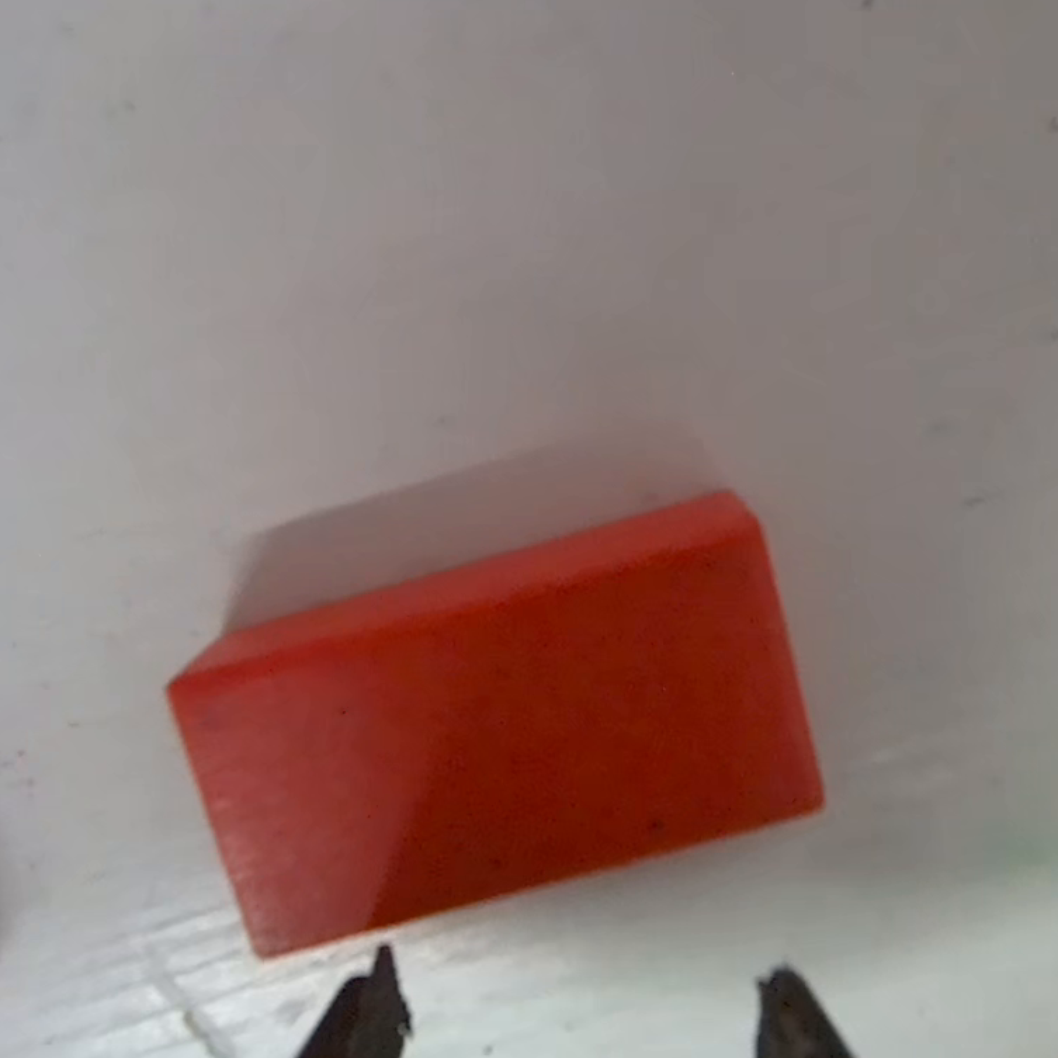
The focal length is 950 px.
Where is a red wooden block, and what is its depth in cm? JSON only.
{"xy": [486, 729], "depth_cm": 9.2}
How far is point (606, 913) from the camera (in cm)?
11.1
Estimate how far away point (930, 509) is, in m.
0.103
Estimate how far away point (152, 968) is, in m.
0.112
